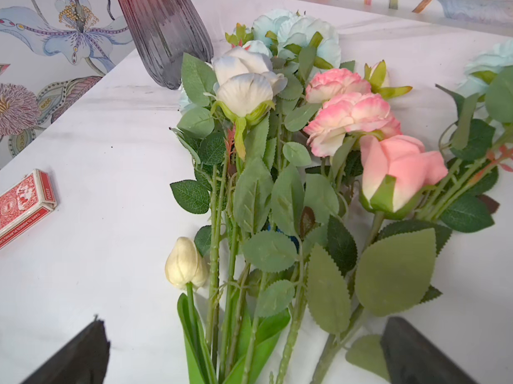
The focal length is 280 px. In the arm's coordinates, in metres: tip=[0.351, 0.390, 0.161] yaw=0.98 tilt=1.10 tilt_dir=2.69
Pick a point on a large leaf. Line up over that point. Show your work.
Large leaf: at (398, 261)
Spot straight below the gripper: (293, 370)
Offset right in the image ≈ 0.083 m
Offset up in the image ≈ 0.059 m
Image right, in the arm's axes = (cos(yaw), sin(yaw)) = (cos(0.98), sin(0.98)) = (0.557, 0.830)
Image up, in the arm's axes = (-sin(yaw), cos(yaw)) = (-0.830, 0.557)
Move = offset right × image right + offset up × image up = 0.083 × (0.557, 0.830) + 0.059 × (-0.830, 0.557) = (-0.003, 0.102) m
Target = tip + move = (0.351, 0.390) + (-0.003, 0.102) = (0.348, 0.492) m
Distance to move = √((-0.003)² + 0.102²) = 0.102 m
Lined up to begin with (within 0.02 m)? 0.102 ≥ 0.02, so no
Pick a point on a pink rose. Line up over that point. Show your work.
Pink rose: at (354, 112)
Spot straight below the gripper: (293, 370)
Offset right in the image ≈ 0.071 m
Offset up in the image ≈ 0.157 m
Image right, in the arm's axes = (cos(yaw), sin(yaw)) = (cos(0.98), sin(0.98)) = (0.557, 0.830)
Image up, in the arm's axes = (-sin(yaw), cos(yaw)) = (-0.830, 0.557)
Move = offset right × image right + offset up × image up = 0.071 × (0.557, 0.830) + 0.157 × (-0.830, 0.557) = (-0.091, 0.146) m
Target = tip + move = (0.351, 0.390) + (-0.091, 0.146) = (0.260, 0.536) m
Distance to move = √((-0.091)² + 0.146²) = 0.172 m
Lined up to begin with (within 0.02 m)? 0.172 ≥ 0.02, so no
